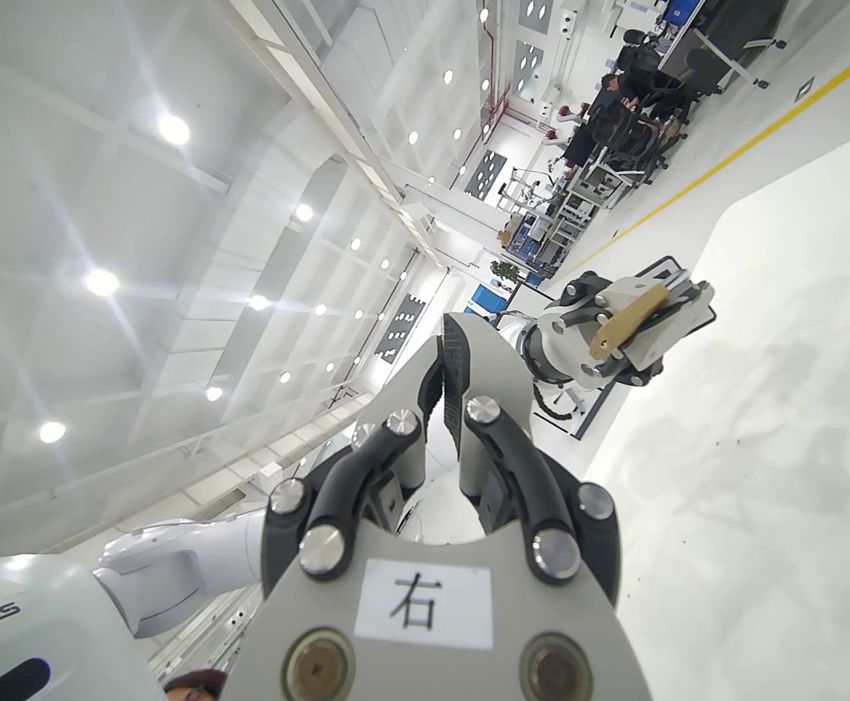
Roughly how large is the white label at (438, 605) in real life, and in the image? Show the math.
True size ≈ 2.1 cm
Edge pixels: (361, 598), (492, 610)
Apparent size = √((492 - 361)² + (610 - 598)²) = 132 px
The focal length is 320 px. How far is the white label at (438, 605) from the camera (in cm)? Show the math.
Depth = focal length × true size / apparent size = 320 × 2.1 / 132 = 5.1 cm
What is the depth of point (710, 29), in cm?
204.9
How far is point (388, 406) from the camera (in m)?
0.098
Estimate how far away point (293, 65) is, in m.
2.689
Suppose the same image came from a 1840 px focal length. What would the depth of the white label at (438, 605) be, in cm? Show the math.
Depth = focal length × true size / apparent size = 1840 × 2.1 / 132 = 29.3 cm
